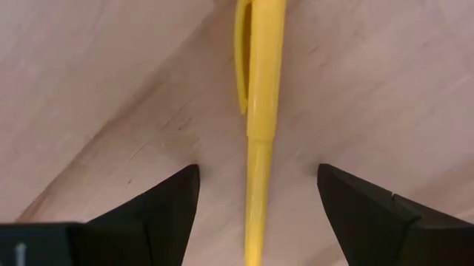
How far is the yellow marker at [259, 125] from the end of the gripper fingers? 28 mm
